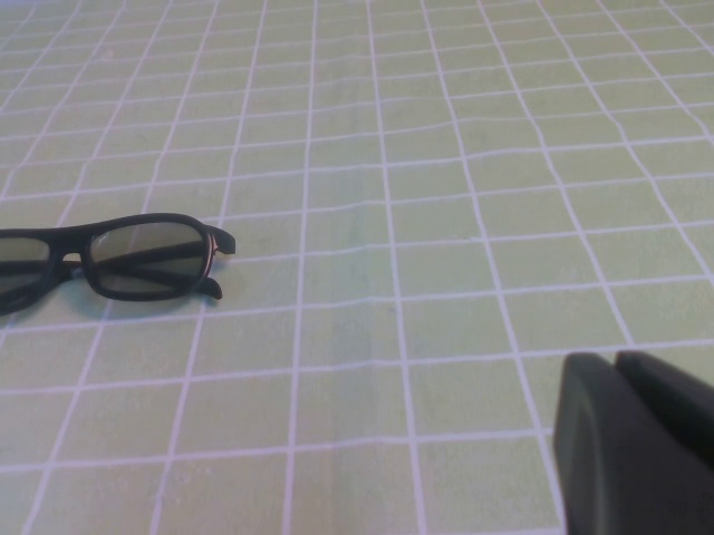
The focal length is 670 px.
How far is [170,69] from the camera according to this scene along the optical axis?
60.6 cm

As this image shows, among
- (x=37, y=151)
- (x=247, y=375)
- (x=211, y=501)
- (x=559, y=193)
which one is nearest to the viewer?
(x=211, y=501)

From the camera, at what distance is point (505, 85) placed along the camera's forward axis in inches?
19.83

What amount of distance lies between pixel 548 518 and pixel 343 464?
0.254 ft

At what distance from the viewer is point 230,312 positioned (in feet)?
1.116

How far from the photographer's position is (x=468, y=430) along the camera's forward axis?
0.269 meters

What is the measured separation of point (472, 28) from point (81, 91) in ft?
1.125

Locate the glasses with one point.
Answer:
(107, 258)

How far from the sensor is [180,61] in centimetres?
61.7

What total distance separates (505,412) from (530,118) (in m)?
0.255

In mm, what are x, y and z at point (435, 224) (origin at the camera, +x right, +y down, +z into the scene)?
(45, -32, 379)

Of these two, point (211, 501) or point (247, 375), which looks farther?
point (247, 375)

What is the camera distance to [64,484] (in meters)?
0.271

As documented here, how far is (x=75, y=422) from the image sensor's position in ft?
0.969

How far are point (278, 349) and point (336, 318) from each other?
33 millimetres

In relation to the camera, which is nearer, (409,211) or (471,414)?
(471,414)

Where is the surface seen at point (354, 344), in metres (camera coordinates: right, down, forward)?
(0.000, 0.029, 0.313)

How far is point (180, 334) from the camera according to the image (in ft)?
1.088
